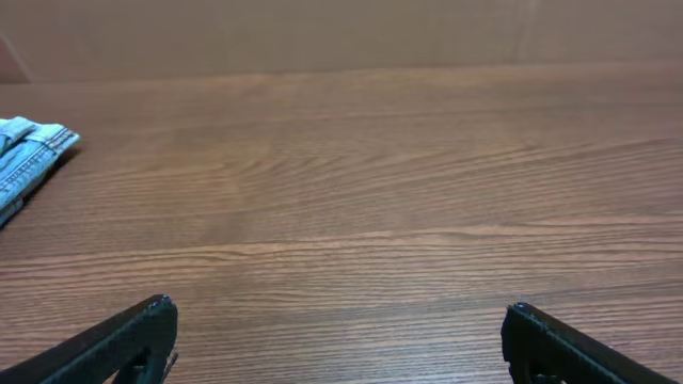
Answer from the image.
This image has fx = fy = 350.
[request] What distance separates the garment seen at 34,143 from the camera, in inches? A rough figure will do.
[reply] approximately 14 in
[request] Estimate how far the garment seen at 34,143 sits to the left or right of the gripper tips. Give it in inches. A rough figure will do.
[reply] 13 in to the left
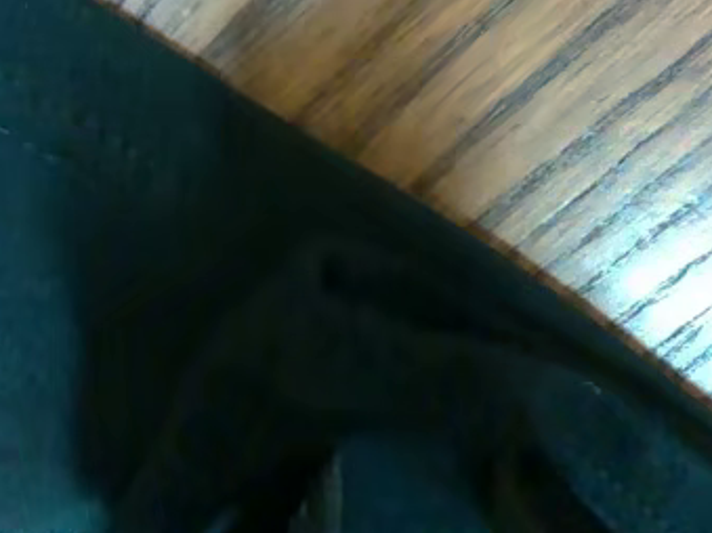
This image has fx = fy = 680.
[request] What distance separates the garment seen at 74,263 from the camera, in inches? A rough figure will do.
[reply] approximately 3 in
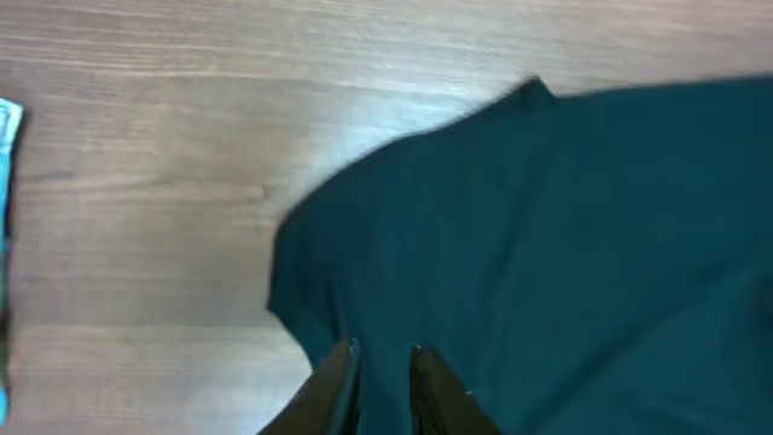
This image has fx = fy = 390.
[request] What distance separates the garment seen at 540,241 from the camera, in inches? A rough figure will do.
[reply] approximately 14 in
